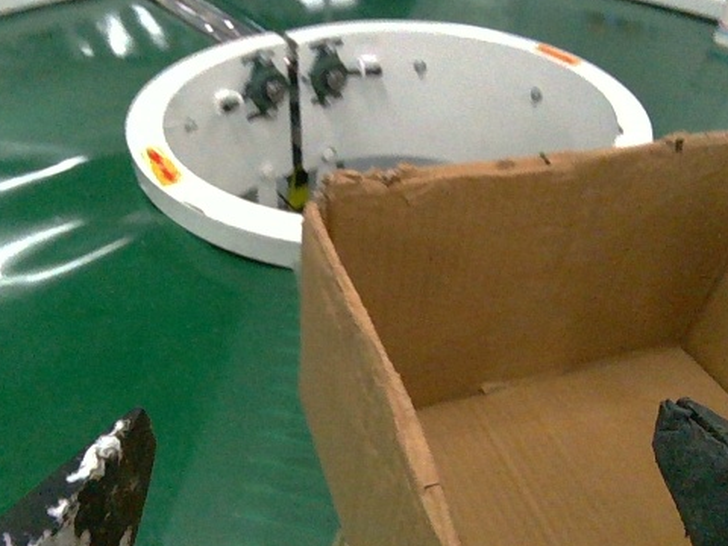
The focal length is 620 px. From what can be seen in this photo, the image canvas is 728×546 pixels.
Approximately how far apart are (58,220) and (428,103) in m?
0.638

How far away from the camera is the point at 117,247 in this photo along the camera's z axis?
59.0 centimetres

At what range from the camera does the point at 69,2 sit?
45.50 inches

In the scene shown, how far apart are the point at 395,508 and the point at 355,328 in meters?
0.068

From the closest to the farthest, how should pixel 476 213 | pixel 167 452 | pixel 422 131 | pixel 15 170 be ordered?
pixel 476 213 → pixel 167 452 → pixel 15 170 → pixel 422 131

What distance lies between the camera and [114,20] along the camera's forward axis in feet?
3.585

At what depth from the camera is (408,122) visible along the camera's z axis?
1.059 meters

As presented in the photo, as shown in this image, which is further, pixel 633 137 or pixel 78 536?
pixel 633 137

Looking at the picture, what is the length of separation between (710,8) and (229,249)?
1099 millimetres

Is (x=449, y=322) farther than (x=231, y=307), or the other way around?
(x=231, y=307)

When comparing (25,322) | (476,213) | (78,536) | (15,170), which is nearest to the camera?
(78,536)

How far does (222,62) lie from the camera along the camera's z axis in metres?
0.872

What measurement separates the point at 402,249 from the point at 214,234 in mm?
286

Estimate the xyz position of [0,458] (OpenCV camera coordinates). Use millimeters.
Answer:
(-246, 127, 410)

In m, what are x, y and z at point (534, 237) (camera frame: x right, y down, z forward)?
(0.103, -0.021, 0.372)

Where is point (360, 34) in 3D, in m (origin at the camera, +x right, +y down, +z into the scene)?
(-0.006, -0.381, 0.988)

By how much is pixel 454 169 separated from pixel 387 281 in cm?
7.4

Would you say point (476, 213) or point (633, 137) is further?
point (633, 137)

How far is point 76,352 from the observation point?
1.594ft

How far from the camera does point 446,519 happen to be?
6.79 inches

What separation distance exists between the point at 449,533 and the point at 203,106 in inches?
30.87

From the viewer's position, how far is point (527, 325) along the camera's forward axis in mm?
426

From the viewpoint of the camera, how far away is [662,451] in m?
0.101
